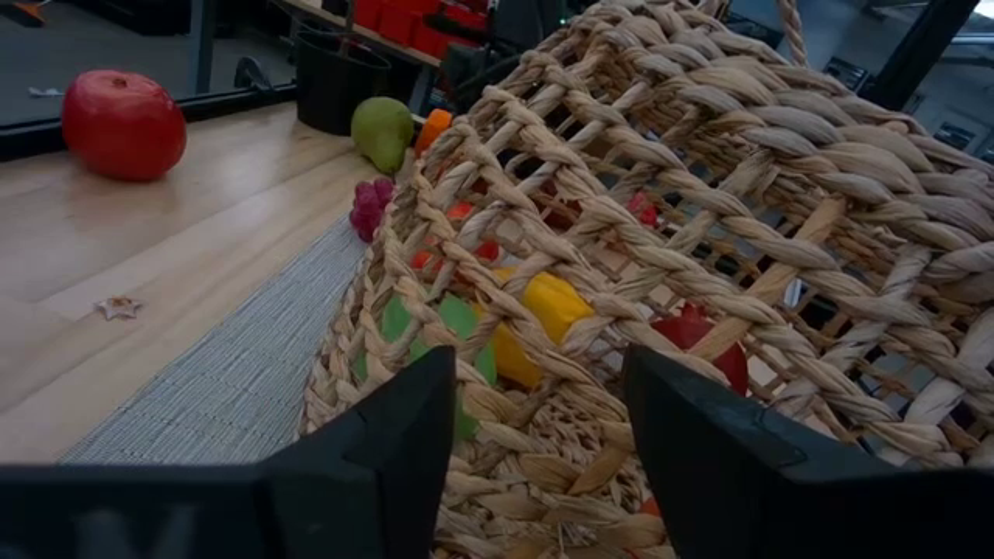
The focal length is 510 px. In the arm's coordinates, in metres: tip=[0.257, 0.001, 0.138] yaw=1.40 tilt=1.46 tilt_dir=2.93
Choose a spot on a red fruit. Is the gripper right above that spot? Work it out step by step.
Red fruit: at (121, 115)
Spot straight below the gripper: below the image
Gap right in the image: about -0.278 m
Gap up in the image: about 0.295 m
Image right, in the arm's axes = (cos(yaw), sin(yaw)) = (cos(1.40), sin(1.40)) = (0.170, 0.985)
Image up, in the arm's axes = (-sin(yaw), cos(yaw)) = (-0.985, 0.170)
Move = gap right * image right + gap up * image up = -0.278 * (0.170, 0.985) + 0.295 * (-0.985, 0.170) = (-0.338, -0.224) m
New position = tip + move = (0.257, 0.001) + (-0.338, -0.224) = (-0.081, -0.223) m
Distance to move = sqrt((-0.338)^2 + (-0.224)^2) = 0.405 m
Lined up (within 0.02 m)? 0.405 >= 0.02, so no
